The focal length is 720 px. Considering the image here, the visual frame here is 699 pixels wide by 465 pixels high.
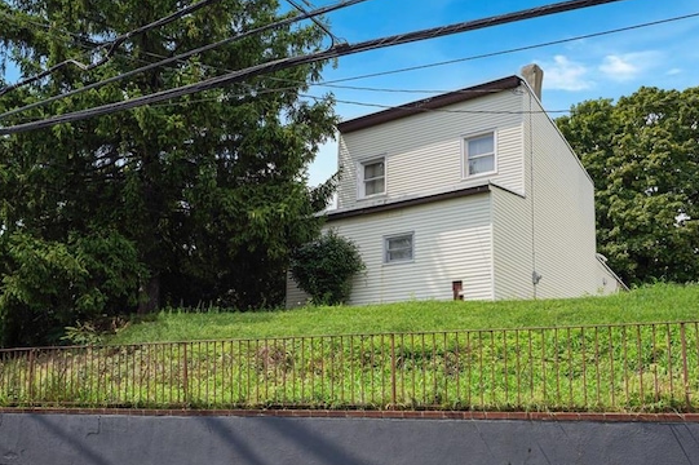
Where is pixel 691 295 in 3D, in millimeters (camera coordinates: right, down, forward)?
(5181, 948, 10826)

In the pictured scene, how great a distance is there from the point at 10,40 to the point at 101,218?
3.71 metres

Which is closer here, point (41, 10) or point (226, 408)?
point (226, 408)

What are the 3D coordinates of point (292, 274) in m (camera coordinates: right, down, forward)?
(-1.33, 0.98, 16.88)

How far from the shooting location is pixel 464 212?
1585 centimetres

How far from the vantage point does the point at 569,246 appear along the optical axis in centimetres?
1988

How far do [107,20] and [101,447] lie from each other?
885 cm

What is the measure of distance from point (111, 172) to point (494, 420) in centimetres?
1059

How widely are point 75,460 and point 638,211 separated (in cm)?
2484

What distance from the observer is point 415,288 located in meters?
16.3

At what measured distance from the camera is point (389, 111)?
19.2 meters

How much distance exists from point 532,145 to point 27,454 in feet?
43.0

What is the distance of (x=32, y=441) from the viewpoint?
8.81 m

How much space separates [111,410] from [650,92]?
2820cm

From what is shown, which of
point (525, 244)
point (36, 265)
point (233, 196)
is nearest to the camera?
point (36, 265)

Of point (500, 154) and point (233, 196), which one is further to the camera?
point (500, 154)

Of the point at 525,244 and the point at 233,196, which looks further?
the point at 525,244

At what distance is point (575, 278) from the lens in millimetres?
19865

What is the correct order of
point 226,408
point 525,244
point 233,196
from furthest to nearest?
1. point 525,244
2. point 233,196
3. point 226,408

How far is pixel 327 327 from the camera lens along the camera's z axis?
10.9 metres

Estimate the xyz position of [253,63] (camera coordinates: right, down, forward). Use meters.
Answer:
(-2.00, -3.52, 15.13)

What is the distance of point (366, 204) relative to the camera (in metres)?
19.3

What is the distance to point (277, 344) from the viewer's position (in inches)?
344
